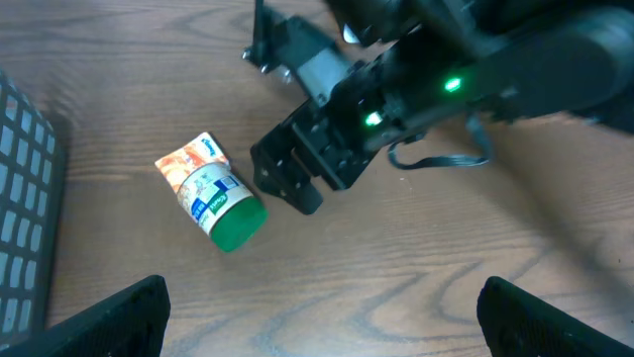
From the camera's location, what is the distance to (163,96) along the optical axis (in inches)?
18.31

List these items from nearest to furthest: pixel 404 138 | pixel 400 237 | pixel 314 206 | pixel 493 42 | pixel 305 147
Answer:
pixel 493 42 < pixel 404 138 < pixel 305 147 < pixel 314 206 < pixel 400 237

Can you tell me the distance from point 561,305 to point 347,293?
0.927 ft

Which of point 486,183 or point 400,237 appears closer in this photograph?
point 400,237

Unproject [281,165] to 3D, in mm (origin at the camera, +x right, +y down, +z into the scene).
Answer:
(-26, -9, 237)

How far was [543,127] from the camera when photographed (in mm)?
523

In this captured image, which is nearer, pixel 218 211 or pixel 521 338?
pixel 521 338

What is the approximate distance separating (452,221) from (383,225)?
0.324 feet

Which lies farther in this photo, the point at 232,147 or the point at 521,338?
the point at 232,147

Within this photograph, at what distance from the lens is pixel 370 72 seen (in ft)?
0.663

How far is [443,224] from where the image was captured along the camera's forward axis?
1.445 feet

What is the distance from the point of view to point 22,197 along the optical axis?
0.311 m

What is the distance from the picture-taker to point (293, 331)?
14.64 inches

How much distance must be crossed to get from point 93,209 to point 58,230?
0.042 metres

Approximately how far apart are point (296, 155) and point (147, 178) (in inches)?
10.53

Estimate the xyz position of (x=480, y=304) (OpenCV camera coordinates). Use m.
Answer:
(0.048, 0.038, 0.096)

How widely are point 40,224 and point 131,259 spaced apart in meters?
0.094

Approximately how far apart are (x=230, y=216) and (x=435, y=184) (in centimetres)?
28.4

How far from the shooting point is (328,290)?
0.393 meters

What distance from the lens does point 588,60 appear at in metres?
0.108

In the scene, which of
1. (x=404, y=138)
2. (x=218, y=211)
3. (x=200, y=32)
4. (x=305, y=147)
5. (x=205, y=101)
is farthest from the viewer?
(x=200, y=32)

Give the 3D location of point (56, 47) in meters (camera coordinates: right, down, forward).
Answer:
(-0.378, -0.190, 0.476)

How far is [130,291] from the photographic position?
8.3cm
